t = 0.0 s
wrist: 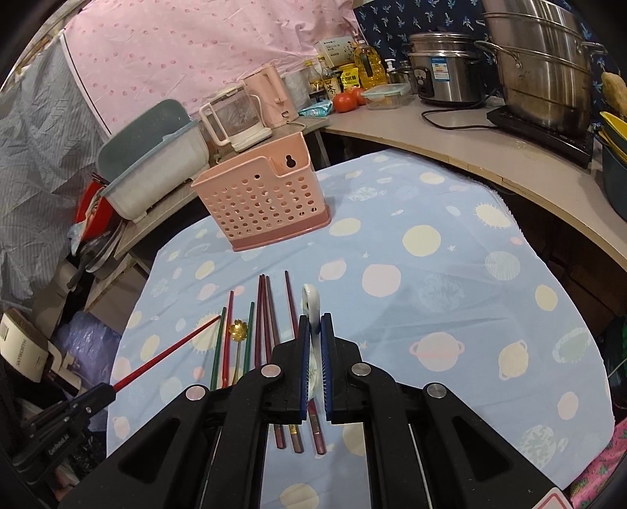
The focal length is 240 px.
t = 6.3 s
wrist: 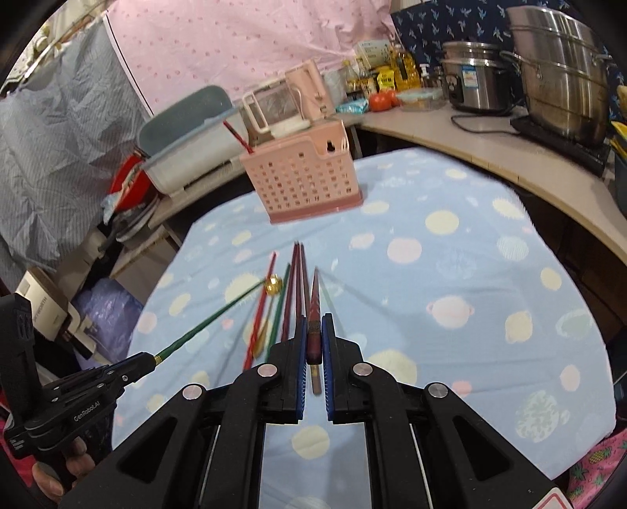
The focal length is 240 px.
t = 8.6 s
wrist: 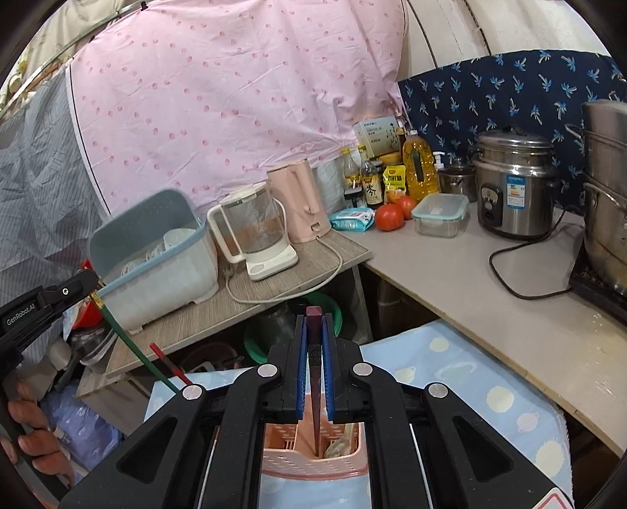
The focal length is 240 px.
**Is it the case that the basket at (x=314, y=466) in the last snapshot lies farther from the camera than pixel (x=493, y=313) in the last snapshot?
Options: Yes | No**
No

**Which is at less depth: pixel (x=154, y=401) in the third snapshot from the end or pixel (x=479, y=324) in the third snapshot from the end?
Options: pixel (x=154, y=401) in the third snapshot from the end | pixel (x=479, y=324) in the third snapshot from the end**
pixel (x=479, y=324) in the third snapshot from the end

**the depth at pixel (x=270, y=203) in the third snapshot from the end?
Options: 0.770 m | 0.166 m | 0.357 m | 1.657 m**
0.357 m

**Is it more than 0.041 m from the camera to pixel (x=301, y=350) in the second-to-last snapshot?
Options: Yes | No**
Yes

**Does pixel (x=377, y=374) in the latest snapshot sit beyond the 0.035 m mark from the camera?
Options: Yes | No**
Yes

